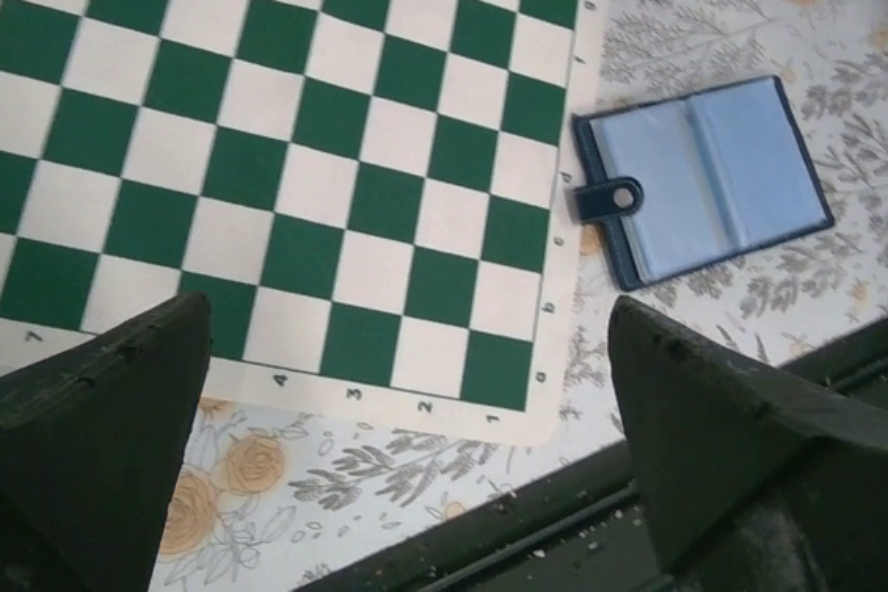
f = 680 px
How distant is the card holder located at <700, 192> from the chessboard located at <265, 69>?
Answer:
256 mm
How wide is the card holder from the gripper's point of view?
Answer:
99 mm
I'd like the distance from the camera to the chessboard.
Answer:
347 mm
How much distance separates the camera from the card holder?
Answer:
395 mm
